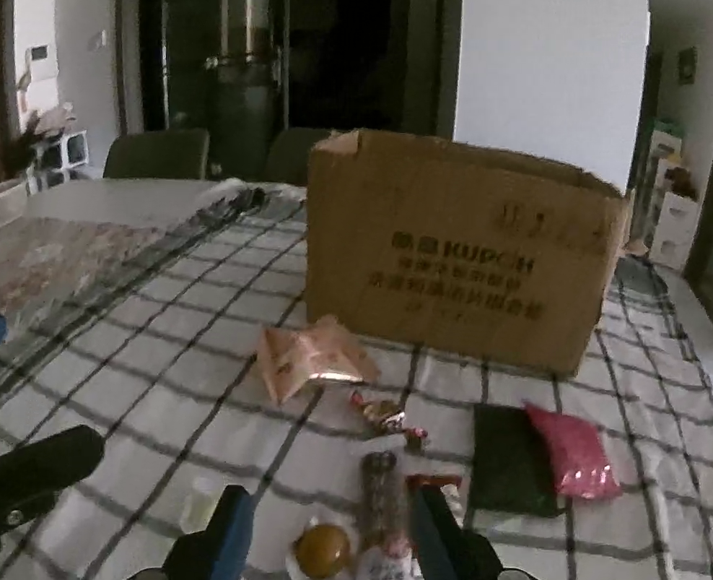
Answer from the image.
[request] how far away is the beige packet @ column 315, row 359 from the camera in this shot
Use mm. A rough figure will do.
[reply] 287 mm
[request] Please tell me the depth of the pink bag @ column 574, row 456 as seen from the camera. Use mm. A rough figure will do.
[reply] 221 mm
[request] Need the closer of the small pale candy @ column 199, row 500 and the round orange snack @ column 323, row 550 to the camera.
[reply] the round orange snack
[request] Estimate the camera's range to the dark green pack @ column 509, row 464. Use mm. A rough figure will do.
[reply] 234 mm
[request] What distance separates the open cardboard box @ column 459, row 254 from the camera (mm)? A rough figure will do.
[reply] 309 mm
